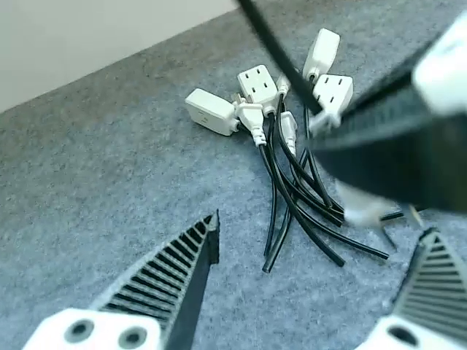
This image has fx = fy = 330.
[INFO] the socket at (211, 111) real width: 3.1 centimeters
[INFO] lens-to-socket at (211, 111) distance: 29.5 centimeters
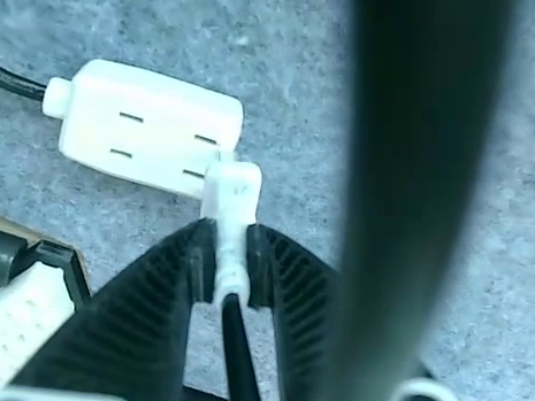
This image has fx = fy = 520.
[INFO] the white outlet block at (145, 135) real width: 3.3 centimeters
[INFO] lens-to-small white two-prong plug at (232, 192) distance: 13.8 centimeters
